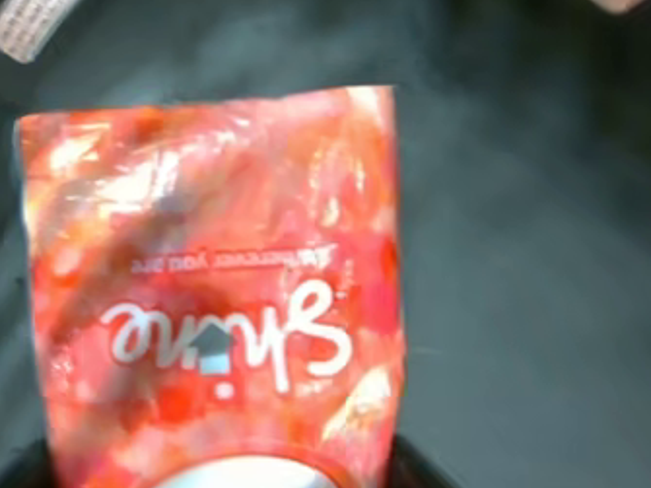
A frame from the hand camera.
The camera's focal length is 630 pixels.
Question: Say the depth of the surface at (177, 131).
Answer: 3.0 in

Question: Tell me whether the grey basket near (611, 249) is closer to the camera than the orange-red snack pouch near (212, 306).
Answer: Nope

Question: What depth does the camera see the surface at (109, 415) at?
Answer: 2.8 in

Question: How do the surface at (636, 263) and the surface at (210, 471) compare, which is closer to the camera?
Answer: The surface at (210, 471)

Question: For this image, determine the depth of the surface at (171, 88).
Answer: 4.1 in

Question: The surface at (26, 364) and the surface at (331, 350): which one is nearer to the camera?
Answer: The surface at (331, 350)

